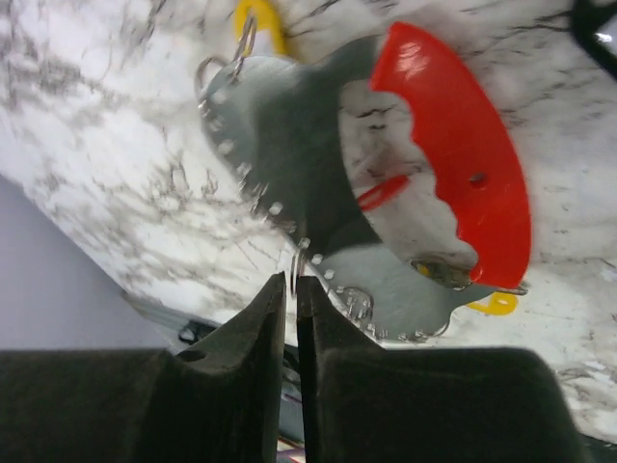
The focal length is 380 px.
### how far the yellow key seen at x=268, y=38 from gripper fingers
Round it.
From the end effector fingertips to the yellow key seen at x=268, y=38 it is 9 centimeters.

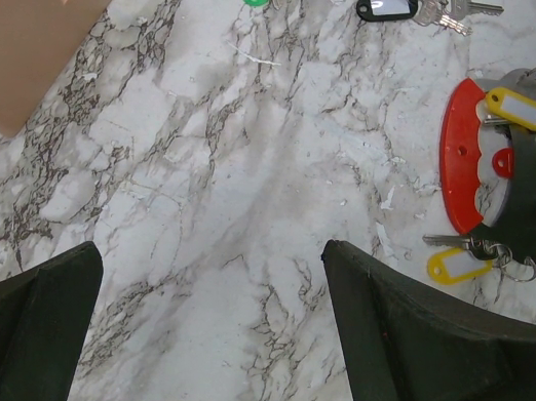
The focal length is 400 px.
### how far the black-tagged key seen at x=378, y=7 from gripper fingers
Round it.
From the end effector fingertips to the black-tagged key seen at x=378, y=7 it is 25 centimeters.

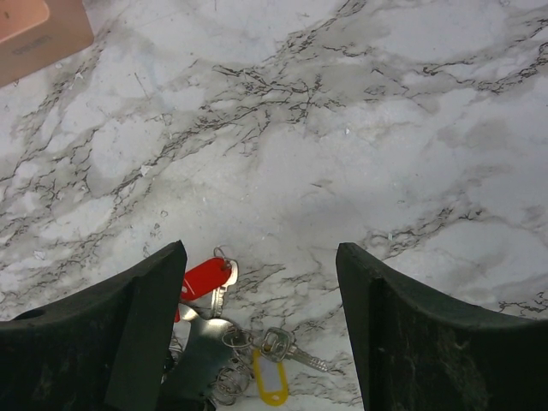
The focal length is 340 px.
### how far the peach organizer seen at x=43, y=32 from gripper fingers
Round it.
From the end effector fingertips to the peach organizer seen at x=43, y=32 it is 22 centimeters.

